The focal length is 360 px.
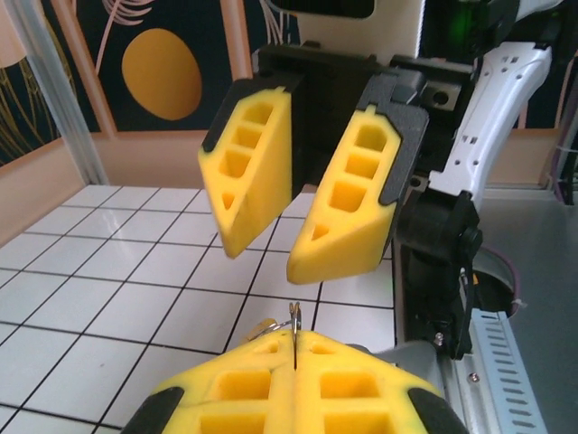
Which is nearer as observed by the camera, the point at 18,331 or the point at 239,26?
the point at 18,331

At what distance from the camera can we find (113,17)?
69.2 centimetres

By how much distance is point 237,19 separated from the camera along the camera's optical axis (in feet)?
2.12

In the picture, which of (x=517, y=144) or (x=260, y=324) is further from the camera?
(x=517, y=144)

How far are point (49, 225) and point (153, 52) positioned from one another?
404 mm

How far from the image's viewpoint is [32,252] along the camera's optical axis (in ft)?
2.08

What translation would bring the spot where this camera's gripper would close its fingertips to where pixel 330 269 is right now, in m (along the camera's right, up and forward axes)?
(0.013, 0.017, 0.026)

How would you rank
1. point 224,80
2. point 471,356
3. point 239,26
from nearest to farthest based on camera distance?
1. point 471,356
2. point 239,26
3. point 224,80

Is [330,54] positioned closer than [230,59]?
Yes

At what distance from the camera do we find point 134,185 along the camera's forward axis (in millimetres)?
828

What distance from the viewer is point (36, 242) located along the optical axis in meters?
0.66

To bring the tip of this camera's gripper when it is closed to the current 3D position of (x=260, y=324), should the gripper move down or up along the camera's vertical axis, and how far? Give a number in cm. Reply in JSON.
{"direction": "down", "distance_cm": 9.4}

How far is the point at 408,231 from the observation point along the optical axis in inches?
15.72

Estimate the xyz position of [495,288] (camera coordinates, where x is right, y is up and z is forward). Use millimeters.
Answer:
(278, -93, 473)

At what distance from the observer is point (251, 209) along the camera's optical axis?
12.8 cm

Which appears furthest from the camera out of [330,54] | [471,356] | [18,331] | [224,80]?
[224,80]

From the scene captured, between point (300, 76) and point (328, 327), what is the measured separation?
1.174ft

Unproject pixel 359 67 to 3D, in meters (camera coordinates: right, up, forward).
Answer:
(0.028, 0.059, 0.138)

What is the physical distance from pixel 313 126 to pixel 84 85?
81.4cm

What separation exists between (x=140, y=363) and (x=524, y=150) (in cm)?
72.4

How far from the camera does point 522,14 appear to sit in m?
0.33

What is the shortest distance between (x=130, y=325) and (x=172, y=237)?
0.20 m

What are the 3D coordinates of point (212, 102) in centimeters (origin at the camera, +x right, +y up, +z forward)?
(-15.5, 24.2, 74.3)

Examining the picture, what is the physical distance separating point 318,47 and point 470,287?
0.35 m

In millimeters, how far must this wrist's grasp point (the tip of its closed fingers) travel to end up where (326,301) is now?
397

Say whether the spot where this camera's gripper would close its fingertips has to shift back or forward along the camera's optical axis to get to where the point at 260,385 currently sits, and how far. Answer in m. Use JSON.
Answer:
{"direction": "back", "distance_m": 0.022}

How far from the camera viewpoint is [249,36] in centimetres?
65.8
